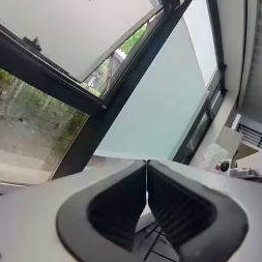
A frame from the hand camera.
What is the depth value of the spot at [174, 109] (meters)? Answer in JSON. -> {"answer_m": 1.699}
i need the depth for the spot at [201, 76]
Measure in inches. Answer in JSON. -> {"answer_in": 70.3}
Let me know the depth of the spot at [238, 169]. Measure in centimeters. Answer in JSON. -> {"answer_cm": 19.4}
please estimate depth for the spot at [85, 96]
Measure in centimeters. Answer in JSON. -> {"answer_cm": 72.7}
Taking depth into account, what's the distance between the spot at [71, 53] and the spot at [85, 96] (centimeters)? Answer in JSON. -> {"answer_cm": 35.4}
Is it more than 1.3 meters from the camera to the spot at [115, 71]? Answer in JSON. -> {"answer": false}
